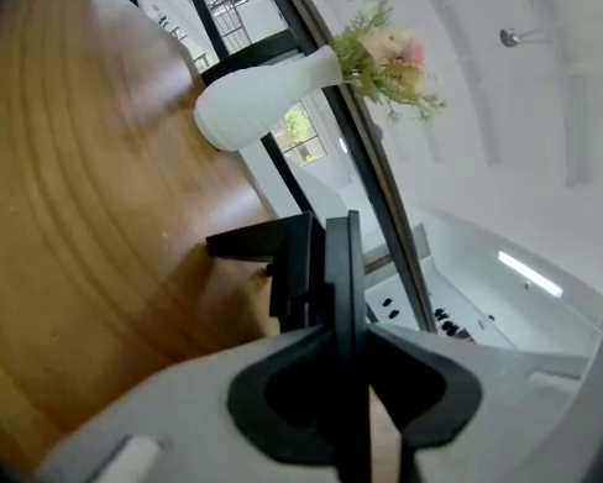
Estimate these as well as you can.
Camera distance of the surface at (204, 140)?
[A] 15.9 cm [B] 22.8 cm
B
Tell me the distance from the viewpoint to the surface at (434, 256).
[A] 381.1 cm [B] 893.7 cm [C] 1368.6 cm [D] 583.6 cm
A
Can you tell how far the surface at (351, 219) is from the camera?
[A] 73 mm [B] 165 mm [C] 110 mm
C
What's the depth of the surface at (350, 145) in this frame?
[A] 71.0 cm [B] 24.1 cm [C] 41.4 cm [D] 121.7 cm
C
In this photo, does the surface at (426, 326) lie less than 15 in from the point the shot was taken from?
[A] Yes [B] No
B
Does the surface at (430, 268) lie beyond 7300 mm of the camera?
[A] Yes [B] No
B
